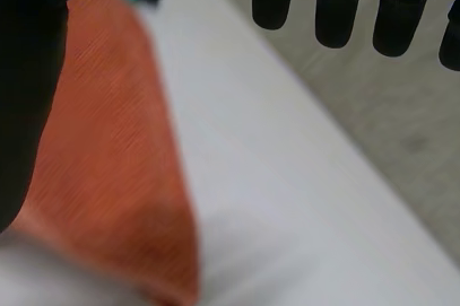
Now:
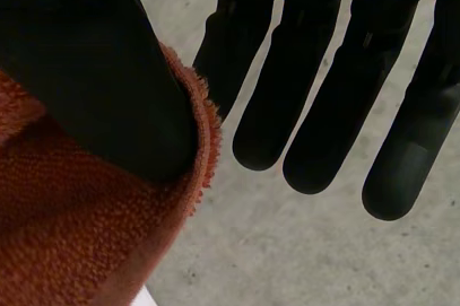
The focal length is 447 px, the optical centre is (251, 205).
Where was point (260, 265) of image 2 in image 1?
out of view
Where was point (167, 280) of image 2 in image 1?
[390, 150]
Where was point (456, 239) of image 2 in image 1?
out of view
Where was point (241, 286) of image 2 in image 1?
out of view
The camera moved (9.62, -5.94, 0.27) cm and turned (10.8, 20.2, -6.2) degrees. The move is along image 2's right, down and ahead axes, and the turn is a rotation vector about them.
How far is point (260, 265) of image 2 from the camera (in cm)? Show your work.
Same point in image 1: out of view, so can't triangulate
Depth by eye: about 66.4 cm
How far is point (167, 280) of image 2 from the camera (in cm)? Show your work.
Same point in image 1: (390, 150)
Lens distortion: small
With the camera's turn undone = (390, 150) rotated by (-10.8, -20.2, 6.2) degrees = (228, 242)
Disparity in x = 228 - 167 = 61 px
Pixels from centre = 228 - 251 = -23 px
Depth = (focal length * move right - pixels from centre * move ahead) / disparity = (447 * 9.62 - (-23) * 0.27) / 61 = (4300.14 - (-6.21)) / 61 = 4306.35 / 61 = 70.6 cm
